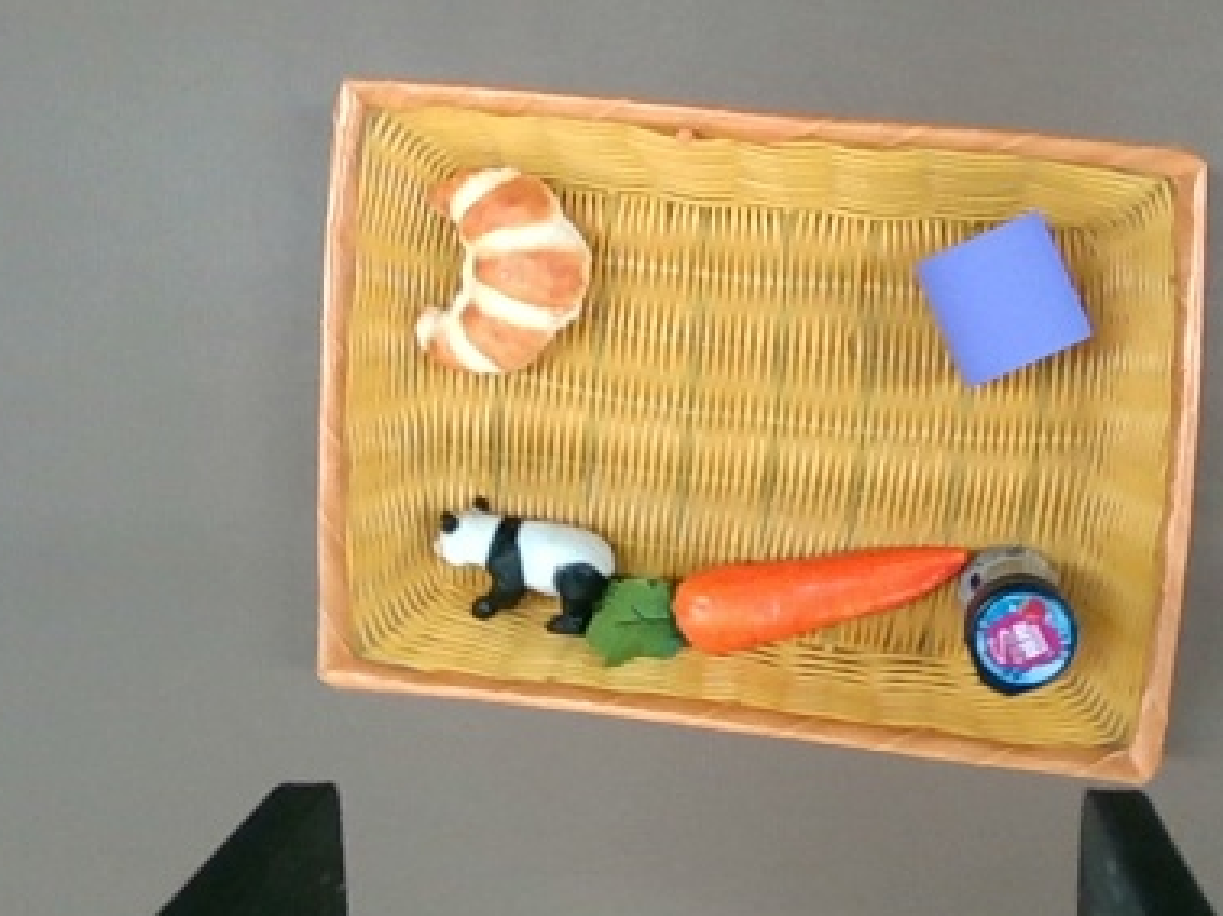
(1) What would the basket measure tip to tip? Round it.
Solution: 16 in or so.
